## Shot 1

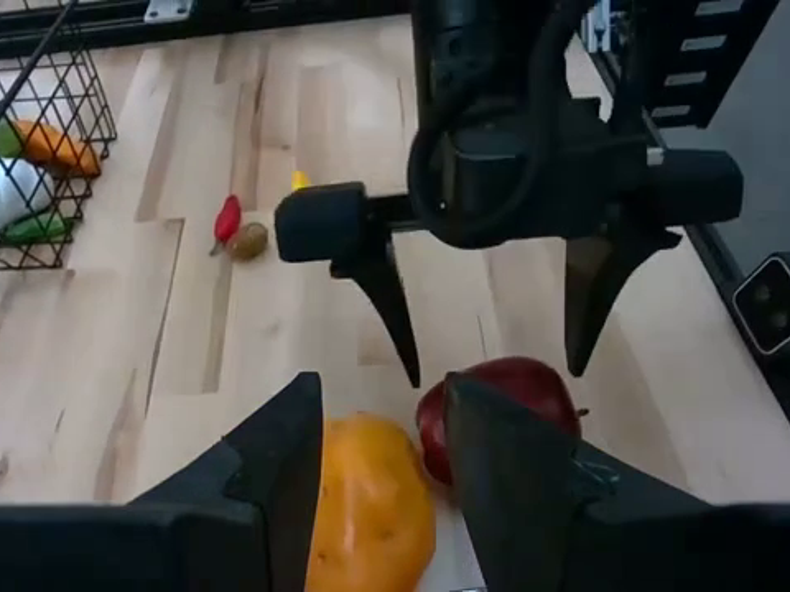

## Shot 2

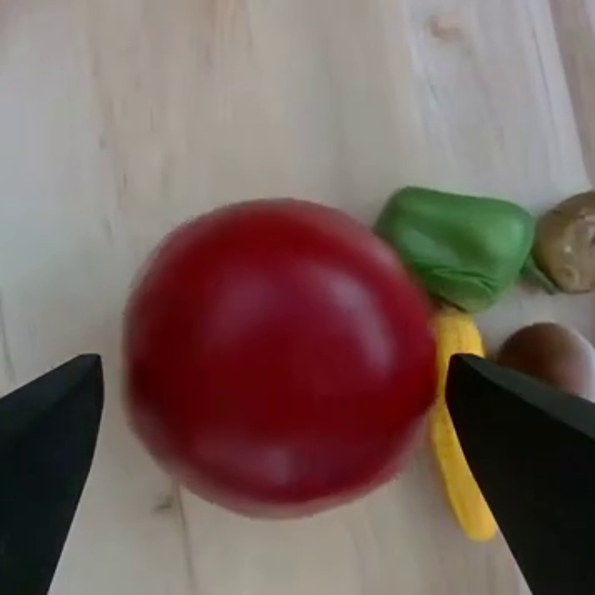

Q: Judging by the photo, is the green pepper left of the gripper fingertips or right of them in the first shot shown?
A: left
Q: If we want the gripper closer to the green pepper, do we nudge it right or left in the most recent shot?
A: right
